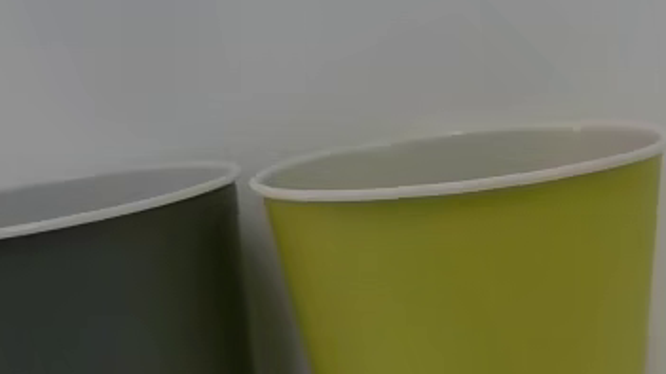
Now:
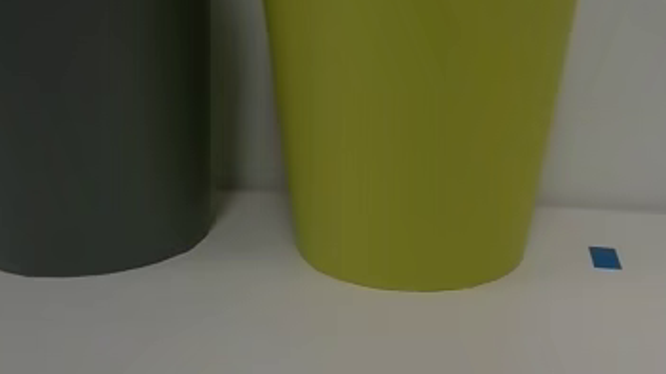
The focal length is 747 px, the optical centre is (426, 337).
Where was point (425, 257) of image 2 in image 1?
out of view
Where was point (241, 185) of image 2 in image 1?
out of view
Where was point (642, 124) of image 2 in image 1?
out of view
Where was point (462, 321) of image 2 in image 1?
out of view
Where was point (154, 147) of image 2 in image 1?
out of view
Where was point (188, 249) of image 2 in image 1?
out of view
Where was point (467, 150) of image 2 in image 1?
out of view
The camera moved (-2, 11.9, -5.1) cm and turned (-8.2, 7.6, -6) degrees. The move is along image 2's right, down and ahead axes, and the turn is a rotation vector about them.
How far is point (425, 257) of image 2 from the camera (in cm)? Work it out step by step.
Same point in image 1: out of view, so can't triangulate
Depth by eye ~ 44.5 cm
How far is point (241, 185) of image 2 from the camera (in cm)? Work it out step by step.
Same point in image 1: out of view, so can't triangulate
Depth by eye ~ 61.4 cm
